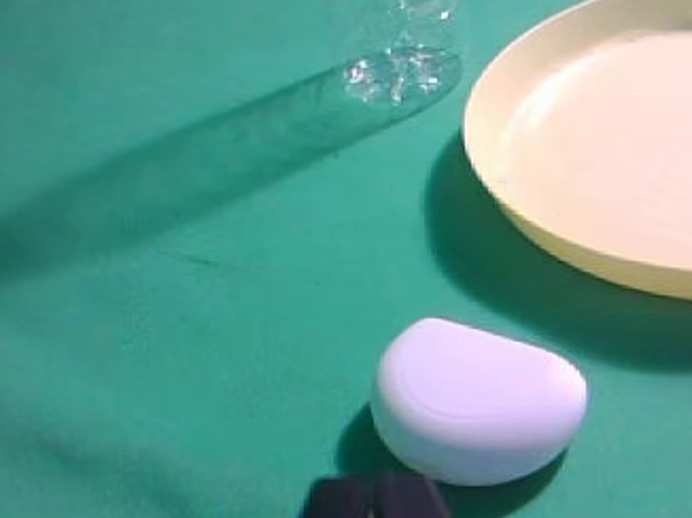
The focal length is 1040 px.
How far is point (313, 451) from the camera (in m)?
0.314
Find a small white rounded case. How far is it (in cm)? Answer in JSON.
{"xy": [478, 400], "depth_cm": 27.4}
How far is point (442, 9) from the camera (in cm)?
43.5
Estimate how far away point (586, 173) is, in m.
0.376
